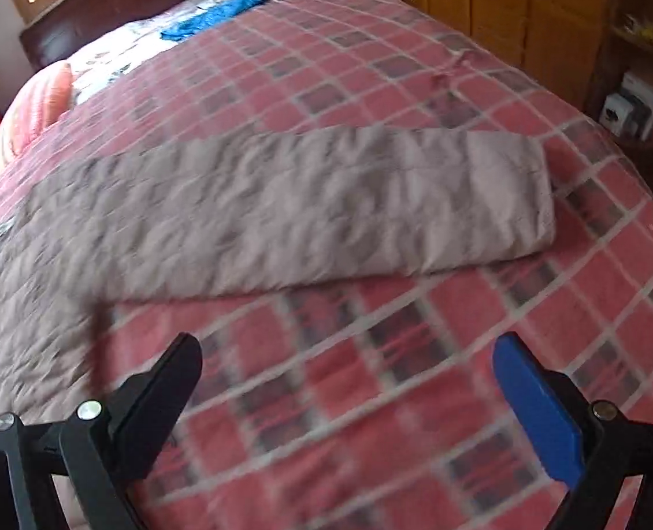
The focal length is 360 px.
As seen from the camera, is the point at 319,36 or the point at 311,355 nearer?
the point at 311,355

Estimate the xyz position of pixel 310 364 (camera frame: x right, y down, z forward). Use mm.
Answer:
(-10, 56, 197)

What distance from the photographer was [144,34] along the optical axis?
160.6 centimetres

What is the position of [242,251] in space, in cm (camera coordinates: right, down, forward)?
(-5.6, -0.9, 23.6)

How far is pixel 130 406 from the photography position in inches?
2.87

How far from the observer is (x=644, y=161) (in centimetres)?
83.8

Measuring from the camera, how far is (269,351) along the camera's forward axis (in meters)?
0.207

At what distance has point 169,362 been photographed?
93 mm

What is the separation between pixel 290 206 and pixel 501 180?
138 millimetres

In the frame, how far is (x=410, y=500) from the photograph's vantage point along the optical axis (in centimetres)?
14.9

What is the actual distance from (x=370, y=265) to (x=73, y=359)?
23.7cm

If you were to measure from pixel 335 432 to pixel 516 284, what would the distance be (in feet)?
0.428

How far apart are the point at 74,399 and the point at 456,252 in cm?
28.5

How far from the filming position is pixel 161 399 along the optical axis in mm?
85

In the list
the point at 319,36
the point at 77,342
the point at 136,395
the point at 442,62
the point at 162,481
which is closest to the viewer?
the point at 136,395

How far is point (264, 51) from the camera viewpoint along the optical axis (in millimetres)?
399

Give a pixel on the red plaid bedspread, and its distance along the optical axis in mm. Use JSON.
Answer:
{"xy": [404, 408], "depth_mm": 173}

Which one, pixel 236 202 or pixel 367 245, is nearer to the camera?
pixel 367 245
